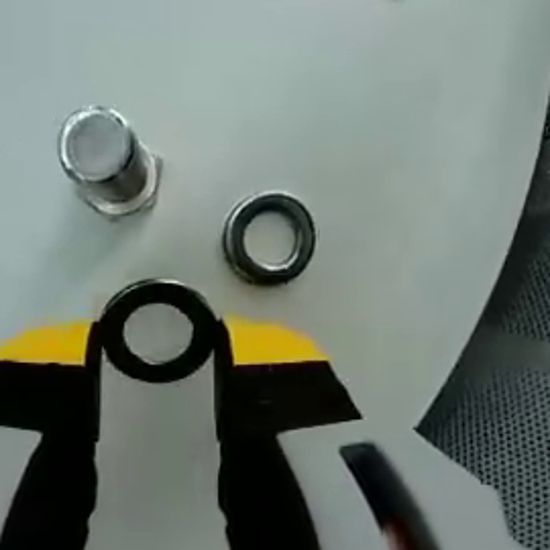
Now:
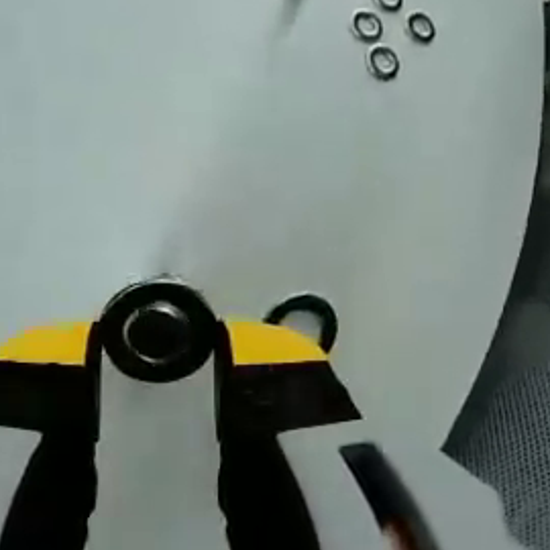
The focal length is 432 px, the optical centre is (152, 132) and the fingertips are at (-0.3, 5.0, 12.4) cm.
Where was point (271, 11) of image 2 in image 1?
out of view
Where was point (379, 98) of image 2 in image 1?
[386, 13]
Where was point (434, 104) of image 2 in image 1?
[443, 32]
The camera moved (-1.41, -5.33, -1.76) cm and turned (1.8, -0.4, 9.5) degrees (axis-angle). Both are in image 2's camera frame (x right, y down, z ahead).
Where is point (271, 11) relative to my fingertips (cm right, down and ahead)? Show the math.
Match in image 1: out of view, so can't triangulate
Estimated depth ~ 21.7 cm
Right of the camera ~ 6.4 cm
Down from the camera ~ -6.4 cm
Offset = (right, down, depth) - fingertips = (6.4, -6.4, 21.7) - (-0.3, 5.0, 12.4) = (6.7, -11.4, 9.3) cm
Between the fingers? no
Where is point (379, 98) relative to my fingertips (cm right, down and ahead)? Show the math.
Match in image 1: (386, 13)
Lens distortion: too large to triangulate
Estimated depth ~ 20.0 cm
Right of the camera ~ 11.7 cm
Down from the camera ~ -1.7 cm
Offset = (right, down, depth) - fingertips = (11.7, -1.7, 20.0) - (-0.3, 5.0, 12.4) = (12.0, -6.7, 7.6) cm
Between the fingers? no
